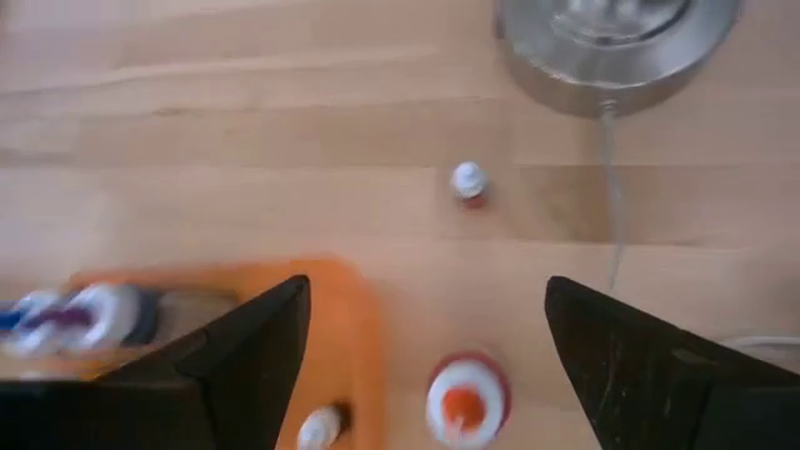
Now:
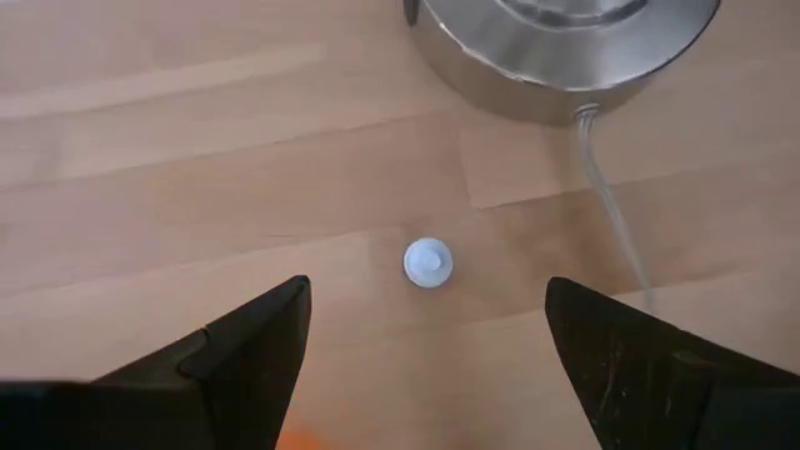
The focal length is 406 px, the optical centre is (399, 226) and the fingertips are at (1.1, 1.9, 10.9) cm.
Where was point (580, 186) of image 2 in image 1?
[596, 162]
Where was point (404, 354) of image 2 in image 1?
[443, 254]
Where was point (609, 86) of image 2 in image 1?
[629, 87]
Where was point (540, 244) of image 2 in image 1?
[553, 197]
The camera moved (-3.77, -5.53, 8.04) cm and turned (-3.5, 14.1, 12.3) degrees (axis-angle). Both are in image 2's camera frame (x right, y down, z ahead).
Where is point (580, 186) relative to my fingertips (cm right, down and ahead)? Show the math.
In image 1: (596, 162)
Lens distortion: small
With the camera's turn undone = (596, 162) rotated by (3.5, -14.1, -12.3) degrees = (467, 115)
Parallax in x = 467 - 580 = -113 px
Pixels from centre = 467 - 399 = 68 px
Depth = (focal length * move right - pixels from centre * move ahead) / parallax = (406 * (-3.77) - 68 * 8.04) / (-113) = (-1530.62 - 546.72) / (-113) = -2077.34 / (-113) = 18.4 cm
Right of the camera = (x - centre x) * depth / focal length = (580 - 399) * 18.4 / 406 = 8.2 cm
Down from the camera = (y - centre y) * depth / focal length = (186 - 226) * 18.4 / 406 = -1.8 cm
From the fingertips = (right, down, depth) - fingertips = (8.2, -1.8, 18.4) - (1.1, 1.9, 10.9) = (7.1, -3.7, 7.5) cm
Would the fingertips close on that exact spot? no
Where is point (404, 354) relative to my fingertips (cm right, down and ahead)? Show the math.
In image 1: (443, 254)
Lens distortion: small
With the camera's turn undone = (443, 254) rotated by (3.5, -14.1, -12.3) degrees = (346, 230)
Parallax in y = 230 - 354 = -124 px
Pixels from centre = 230 - 226 = 4 px
Depth = (focal length * move down - pixels from centre * move ahead) / parallax = (406 * (-5.53) - 4 * 8.04) / (-124) = (-2245.18 - 32.16) / (-124) = -2277.34 / (-124) = 18.4 cm
Right of the camera = (x - centre x) * depth / focal length = (404 - 399) * 18.4 / 406 = 0.2 cm
Down from the camera = (y - centre y) * depth / focal length = (354 - 226) * 18.4 / 406 = 5.8 cm
From the fingertips = (right, down, depth) - fingertips = (0.2, 5.8, 18.4) - (1.1, 1.9, 10.9) = (-0.9, 3.9, 7.5) cm
Would the fingertips close on that exact spot? no
